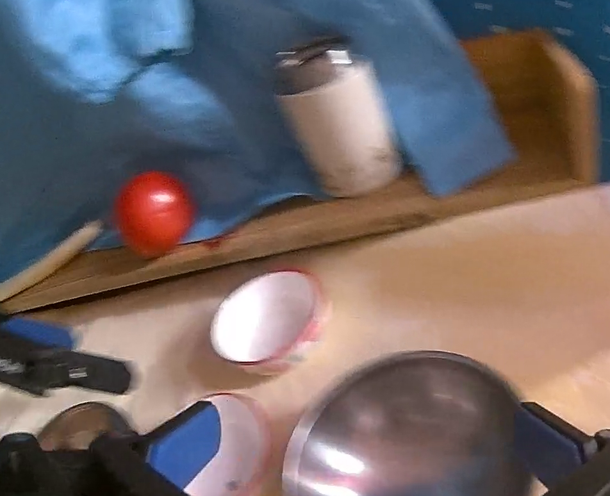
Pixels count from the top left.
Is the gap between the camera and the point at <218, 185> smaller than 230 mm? no
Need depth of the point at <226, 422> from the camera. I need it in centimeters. 29.9 cm
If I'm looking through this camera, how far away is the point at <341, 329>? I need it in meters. 0.348 m
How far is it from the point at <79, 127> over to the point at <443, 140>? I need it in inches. 12.4 in
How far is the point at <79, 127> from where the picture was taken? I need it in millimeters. 393 mm
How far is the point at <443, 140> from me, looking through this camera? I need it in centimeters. 32.3 cm
